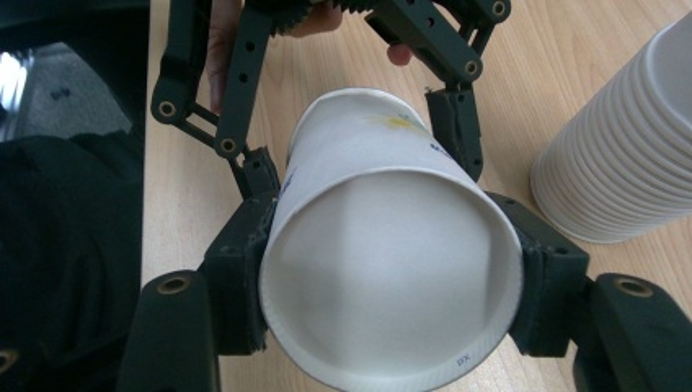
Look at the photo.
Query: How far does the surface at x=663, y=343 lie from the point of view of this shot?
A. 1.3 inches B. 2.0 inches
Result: B
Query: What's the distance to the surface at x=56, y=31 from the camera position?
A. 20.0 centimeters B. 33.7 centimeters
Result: B
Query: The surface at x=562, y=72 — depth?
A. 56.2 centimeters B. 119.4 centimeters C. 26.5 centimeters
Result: C
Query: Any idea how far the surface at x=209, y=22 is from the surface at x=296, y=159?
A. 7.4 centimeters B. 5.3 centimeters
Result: A
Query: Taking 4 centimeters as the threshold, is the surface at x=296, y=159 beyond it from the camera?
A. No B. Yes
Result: B
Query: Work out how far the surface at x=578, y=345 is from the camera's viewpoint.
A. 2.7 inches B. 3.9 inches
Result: A
